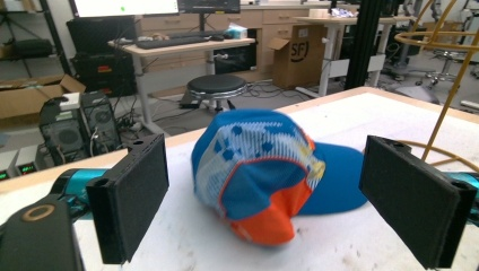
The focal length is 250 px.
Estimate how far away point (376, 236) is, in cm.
25.3
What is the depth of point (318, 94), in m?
2.465
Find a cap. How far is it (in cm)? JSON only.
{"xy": [271, 175], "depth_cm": 24.3}
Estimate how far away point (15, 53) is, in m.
2.229
